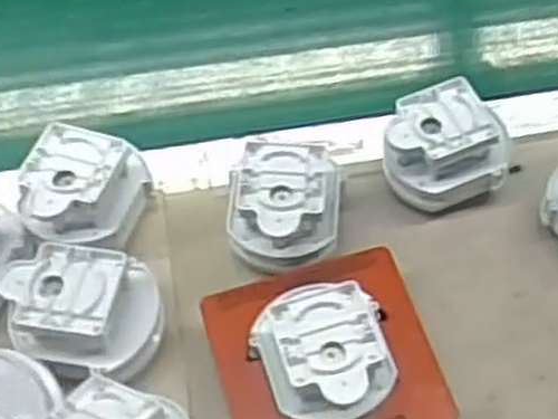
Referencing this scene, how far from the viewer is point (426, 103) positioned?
47.6 centimetres

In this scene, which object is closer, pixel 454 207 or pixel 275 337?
pixel 275 337

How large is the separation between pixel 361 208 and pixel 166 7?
0.365m

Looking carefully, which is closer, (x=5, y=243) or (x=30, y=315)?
(x=30, y=315)

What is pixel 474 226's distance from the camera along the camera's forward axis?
481 millimetres

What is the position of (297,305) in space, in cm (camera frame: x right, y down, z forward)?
(0.9, 4.4, 40.6)

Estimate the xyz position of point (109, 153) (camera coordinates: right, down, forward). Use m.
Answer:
(-0.086, -0.028, 0.470)

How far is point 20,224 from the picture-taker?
470mm

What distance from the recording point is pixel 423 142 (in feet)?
1.511

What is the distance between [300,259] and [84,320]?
0.111 metres

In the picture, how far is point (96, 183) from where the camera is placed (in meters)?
0.459

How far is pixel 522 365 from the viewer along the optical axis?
0.437 meters

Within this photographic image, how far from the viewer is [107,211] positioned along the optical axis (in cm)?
47.4

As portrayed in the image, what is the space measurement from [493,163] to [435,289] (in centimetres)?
7.8

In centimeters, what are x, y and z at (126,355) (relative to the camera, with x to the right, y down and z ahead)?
(-7.2, 7.0, 43.6)

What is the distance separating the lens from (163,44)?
0.818 m

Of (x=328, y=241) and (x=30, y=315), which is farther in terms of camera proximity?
(x=328, y=241)

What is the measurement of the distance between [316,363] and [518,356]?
0.114m

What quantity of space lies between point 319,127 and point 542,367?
0.630 ft

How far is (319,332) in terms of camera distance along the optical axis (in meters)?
0.400

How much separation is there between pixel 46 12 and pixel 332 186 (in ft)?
1.540
